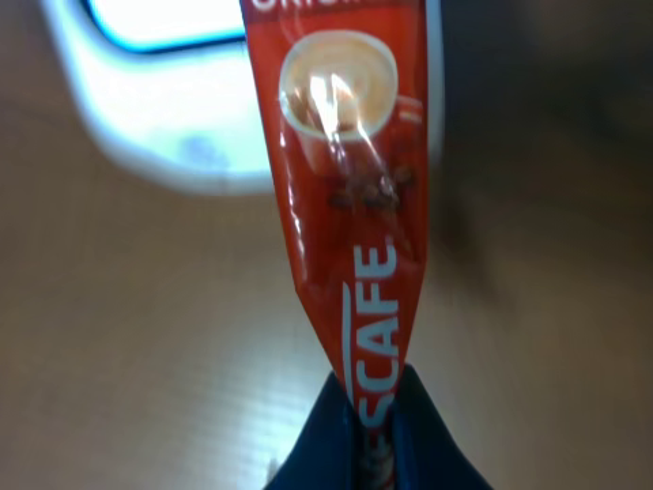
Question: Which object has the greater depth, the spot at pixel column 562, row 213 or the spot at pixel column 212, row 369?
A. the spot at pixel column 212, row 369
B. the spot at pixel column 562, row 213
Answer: A

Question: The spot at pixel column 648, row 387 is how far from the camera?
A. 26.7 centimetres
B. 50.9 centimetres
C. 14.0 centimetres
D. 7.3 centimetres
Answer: C

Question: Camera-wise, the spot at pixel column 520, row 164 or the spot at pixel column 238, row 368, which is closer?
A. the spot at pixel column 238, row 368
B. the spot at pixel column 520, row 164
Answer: B

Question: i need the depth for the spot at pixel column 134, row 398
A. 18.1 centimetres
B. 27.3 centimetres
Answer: A

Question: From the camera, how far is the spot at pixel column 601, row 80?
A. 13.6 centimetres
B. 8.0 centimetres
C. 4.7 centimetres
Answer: A

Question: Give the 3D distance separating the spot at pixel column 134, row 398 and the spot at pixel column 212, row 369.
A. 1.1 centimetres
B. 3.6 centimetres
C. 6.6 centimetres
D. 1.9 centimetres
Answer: B

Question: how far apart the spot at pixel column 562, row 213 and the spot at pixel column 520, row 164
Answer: 2.2 centimetres

